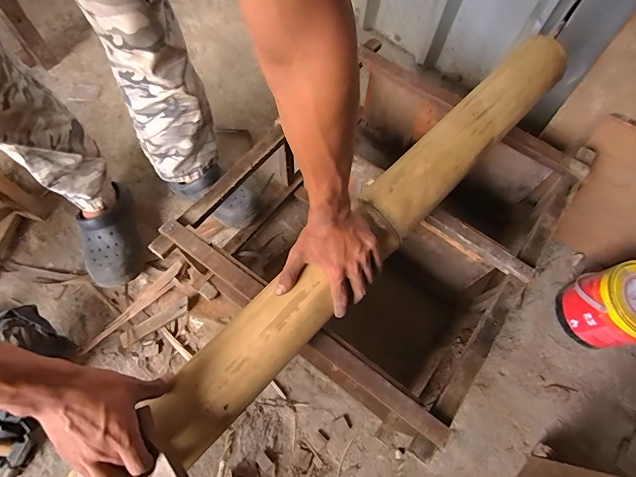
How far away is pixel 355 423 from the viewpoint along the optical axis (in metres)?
0.759

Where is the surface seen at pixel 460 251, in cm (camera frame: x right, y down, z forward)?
(28.1, 2.5, 72.2)

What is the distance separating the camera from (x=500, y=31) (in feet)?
3.046

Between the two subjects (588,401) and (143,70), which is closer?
(143,70)

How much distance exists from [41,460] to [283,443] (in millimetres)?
458

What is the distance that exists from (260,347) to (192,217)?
28.8cm

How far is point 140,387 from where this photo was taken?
0.429m

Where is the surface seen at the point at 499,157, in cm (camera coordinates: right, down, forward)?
(39.9, -17.9, 80.7)

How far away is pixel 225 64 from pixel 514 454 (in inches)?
48.72

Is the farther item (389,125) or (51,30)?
(51,30)

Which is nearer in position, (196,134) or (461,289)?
(196,134)

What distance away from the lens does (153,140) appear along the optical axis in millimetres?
723

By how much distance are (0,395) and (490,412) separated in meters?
0.792

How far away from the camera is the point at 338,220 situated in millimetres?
482

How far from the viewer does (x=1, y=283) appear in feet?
2.864

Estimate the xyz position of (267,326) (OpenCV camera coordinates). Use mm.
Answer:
(-64, 113, 475)

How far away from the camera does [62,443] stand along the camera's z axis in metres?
0.371

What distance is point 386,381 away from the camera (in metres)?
0.540

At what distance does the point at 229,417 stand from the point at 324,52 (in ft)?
1.405

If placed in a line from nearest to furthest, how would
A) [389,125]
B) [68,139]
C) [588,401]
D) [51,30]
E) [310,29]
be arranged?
[310,29] → [68,139] → [588,401] → [389,125] → [51,30]

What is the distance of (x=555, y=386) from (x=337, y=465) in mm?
487

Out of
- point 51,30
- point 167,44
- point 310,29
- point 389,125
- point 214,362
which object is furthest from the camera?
point 51,30

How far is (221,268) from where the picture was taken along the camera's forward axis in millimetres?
602
